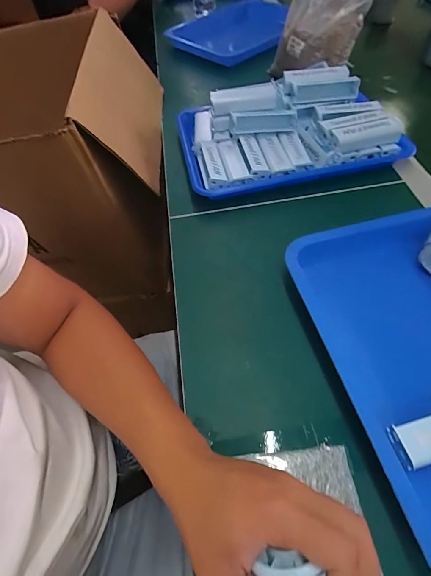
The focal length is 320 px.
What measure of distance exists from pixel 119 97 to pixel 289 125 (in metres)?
0.305

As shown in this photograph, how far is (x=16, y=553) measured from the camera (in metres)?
0.248

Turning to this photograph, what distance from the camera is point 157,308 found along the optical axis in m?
0.774

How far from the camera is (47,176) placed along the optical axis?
476 mm

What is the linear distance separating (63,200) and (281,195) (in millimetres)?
343

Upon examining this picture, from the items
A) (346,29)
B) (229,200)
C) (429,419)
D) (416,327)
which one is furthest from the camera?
(346,29)

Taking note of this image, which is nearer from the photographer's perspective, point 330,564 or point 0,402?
point 330,564

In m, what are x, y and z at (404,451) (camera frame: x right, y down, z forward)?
(0.151, 0.131, 0.258)

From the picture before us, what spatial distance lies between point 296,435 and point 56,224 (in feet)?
1.650

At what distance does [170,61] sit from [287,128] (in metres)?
0.504

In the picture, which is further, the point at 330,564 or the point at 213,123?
the point at 213,123

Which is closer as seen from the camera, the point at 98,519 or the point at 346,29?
the point at 98,519

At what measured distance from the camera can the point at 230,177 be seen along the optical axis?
467 mm

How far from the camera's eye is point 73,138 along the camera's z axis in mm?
410

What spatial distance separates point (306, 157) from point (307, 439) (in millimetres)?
386

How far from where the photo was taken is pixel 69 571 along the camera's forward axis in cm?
30.2

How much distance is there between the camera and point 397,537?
0.815 feet

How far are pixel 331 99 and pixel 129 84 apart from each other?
0.356m

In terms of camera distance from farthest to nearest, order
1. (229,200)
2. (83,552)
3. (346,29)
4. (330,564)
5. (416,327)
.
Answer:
(346,29) > (229,200) > (416,327) > (83,552) > (330,564)

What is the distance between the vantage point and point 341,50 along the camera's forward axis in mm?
595

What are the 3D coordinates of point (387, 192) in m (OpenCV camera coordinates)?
(0.255, -0.141, 0.477)

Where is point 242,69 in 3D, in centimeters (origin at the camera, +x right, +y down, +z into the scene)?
(6.2, -50.6, 74.5)

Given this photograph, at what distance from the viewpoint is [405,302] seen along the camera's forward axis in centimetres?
37.4
